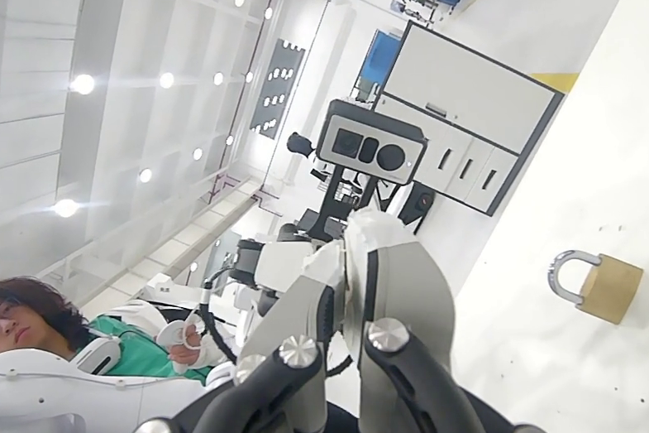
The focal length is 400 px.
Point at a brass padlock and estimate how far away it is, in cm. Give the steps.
Location: (612, 285)
Endpoints: (581, 309), (602, 254)
Span in the image = sqrt((602 - 581)**2 + (309 - 254)**2) = 59 px
Real span ~ 4.3 cm
Distance = focal length * real span / span in the image = 400 * 4.3 / 59 = 29.2 cm
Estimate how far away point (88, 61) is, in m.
3.938
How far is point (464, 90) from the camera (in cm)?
202.3
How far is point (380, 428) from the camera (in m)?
0.097
